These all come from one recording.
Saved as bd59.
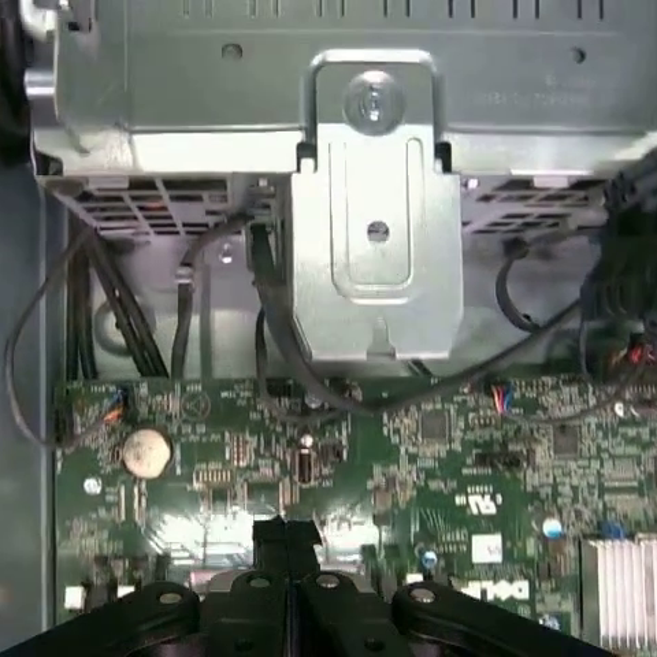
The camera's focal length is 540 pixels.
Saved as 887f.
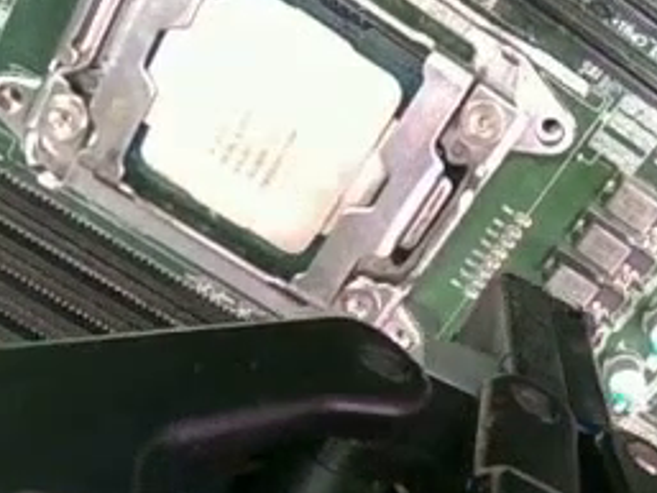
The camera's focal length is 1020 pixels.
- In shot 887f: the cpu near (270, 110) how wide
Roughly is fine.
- Approximately 4 centimeters.
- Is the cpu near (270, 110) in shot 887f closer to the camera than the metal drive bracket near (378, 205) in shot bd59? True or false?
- False.
